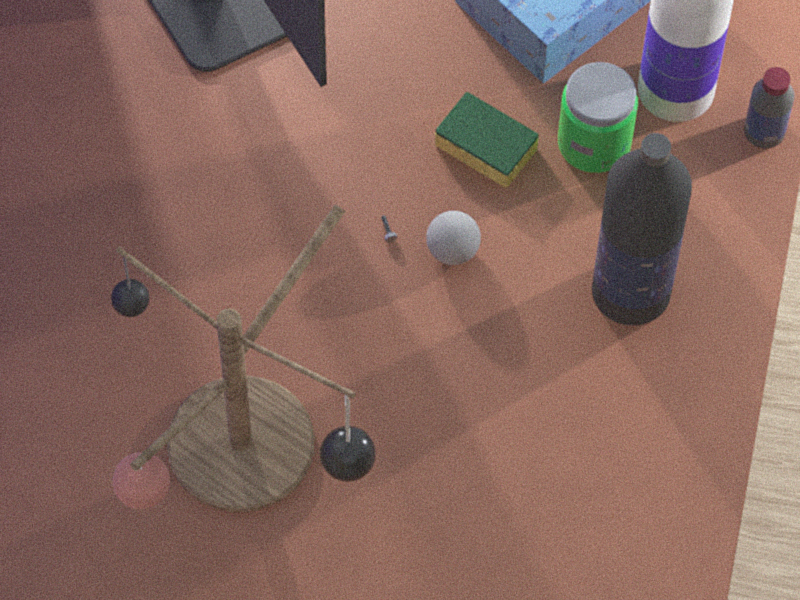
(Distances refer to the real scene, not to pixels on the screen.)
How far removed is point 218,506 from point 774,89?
764 millimetres

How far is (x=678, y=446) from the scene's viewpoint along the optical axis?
3033 mm

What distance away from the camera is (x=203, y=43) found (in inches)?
128.12

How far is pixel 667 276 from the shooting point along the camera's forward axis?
302.4 centimetres

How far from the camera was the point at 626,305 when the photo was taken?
10.040 ft

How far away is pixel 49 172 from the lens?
318.4 centimetres

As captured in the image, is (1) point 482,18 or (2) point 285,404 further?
(1) point 482,18

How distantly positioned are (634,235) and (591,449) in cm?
25.3

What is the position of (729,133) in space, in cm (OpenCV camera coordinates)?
(37.5, -18.9, 321.6)

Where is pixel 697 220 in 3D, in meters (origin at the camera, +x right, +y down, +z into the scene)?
(0.333, -0.089, 3.162)

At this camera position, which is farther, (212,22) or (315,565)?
(212,22)

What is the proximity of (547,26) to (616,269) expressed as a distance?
33.5cm

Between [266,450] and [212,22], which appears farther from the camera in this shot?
[212,22]

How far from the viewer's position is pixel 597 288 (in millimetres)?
3081

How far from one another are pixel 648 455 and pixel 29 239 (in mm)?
727

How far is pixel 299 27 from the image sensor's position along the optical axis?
120.33 inches

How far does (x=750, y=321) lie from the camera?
310.4cm

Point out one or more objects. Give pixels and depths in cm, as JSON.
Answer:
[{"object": "bottle", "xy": [769, 109], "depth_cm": 313.6}, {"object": "ball", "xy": [453, 238], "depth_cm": 308.5}]
